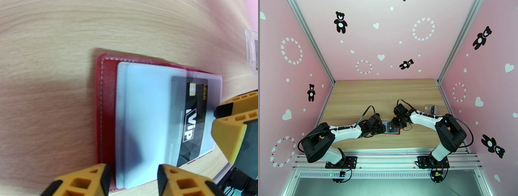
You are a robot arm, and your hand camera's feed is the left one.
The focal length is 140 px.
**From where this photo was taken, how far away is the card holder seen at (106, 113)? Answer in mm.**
85mm

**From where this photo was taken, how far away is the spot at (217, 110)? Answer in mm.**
133mm

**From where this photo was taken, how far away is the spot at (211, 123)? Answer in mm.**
139mm

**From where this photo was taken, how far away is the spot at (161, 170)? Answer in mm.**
81mm

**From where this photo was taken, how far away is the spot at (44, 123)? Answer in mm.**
73mm

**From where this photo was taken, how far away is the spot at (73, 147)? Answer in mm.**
83mm

